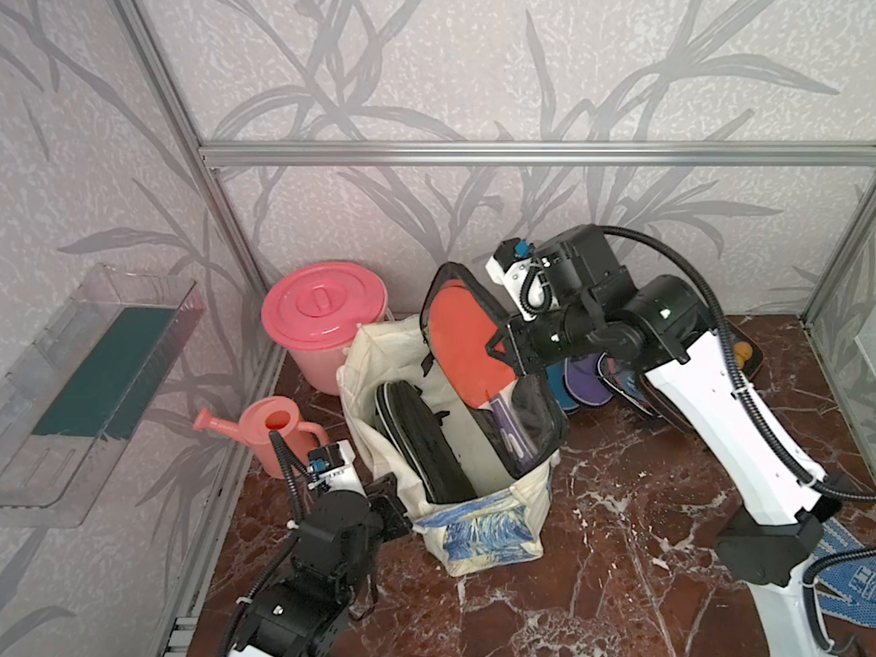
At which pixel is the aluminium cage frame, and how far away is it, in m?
(266, 330), 0.966 m
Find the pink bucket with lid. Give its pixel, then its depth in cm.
(303, 307), 98.9 cm
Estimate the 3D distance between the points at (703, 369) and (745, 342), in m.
0.710
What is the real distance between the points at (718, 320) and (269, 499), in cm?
80.9
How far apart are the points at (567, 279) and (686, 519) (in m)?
0.570
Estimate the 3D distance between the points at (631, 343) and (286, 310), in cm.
71.0
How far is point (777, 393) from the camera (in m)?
1.105
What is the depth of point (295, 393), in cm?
110.9
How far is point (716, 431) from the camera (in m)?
0.504
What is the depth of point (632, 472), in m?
0.992
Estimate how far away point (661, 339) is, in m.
0.478
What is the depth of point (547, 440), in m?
0.666
